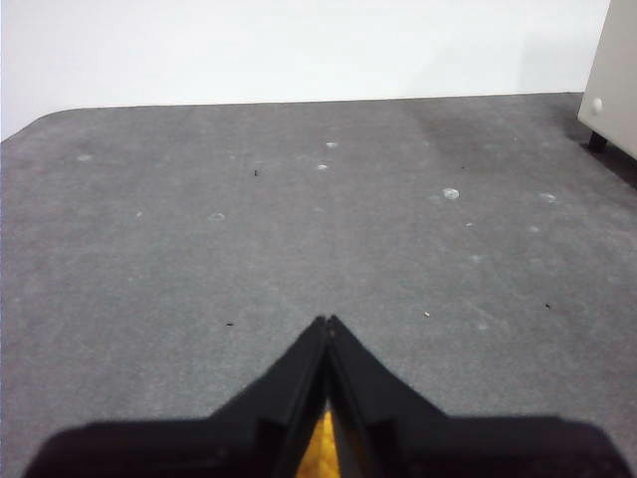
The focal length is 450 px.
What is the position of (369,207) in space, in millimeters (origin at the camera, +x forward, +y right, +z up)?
(435, 42, 31)

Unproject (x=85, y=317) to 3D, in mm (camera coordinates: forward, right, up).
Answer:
(309, -164, -53)

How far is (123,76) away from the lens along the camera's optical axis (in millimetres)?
698

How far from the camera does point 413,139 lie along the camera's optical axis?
0.58 m

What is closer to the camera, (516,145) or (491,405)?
(491,405)

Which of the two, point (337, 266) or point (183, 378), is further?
point (337, 266)

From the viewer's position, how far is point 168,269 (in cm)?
35.4

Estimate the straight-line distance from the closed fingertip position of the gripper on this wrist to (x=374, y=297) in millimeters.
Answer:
205

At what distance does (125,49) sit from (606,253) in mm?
679

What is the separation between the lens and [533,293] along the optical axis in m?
0.33

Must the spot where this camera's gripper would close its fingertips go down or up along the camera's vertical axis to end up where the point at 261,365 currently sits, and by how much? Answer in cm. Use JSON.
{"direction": "down", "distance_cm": 4.6}

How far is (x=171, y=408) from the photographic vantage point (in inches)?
9.76

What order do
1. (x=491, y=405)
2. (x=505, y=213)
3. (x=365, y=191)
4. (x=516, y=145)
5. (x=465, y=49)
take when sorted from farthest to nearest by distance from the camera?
(x=465, y=49), (x=516, y=145), (x=365, y=191), (x=505, y=213), (x=491, y=405)

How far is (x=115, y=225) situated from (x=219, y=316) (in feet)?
0.56

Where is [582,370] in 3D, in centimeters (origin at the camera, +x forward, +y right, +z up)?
(26.7, 15.1, -7.7)

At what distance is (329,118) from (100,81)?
36.2 cm

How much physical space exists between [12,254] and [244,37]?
1.520 feet

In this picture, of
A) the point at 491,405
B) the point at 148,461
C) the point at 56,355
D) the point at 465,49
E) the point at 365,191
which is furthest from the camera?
the point at 465,49

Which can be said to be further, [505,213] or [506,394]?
[505,213]

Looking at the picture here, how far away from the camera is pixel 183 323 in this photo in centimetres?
30.3

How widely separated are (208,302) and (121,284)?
2.84 inches

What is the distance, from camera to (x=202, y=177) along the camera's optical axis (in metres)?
0.50

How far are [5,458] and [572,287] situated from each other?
363 millimetres

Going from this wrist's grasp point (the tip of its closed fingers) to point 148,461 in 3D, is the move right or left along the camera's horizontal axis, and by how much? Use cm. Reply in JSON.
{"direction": "left", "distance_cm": 2.1}

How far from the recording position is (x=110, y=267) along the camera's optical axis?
1.173ft

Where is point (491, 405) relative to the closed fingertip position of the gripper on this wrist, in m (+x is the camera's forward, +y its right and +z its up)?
(0.125, 0.089, -0.061)

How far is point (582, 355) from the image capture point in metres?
0.28
